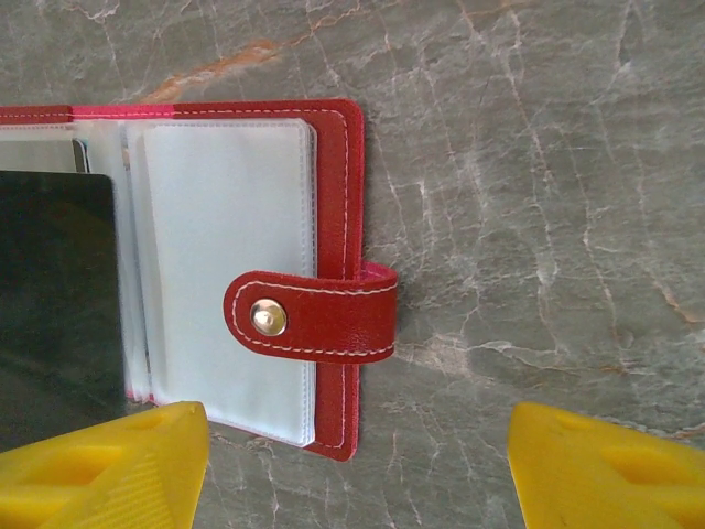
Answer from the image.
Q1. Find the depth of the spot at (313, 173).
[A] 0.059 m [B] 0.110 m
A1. [B]

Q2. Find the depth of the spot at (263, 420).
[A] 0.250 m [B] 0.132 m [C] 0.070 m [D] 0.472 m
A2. [B]

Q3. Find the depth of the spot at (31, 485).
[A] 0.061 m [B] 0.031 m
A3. [A]

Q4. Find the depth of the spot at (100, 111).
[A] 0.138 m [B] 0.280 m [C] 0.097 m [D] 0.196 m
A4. [A]

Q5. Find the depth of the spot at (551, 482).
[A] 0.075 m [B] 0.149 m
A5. [A]

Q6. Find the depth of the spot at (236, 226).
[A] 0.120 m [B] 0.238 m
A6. [A]

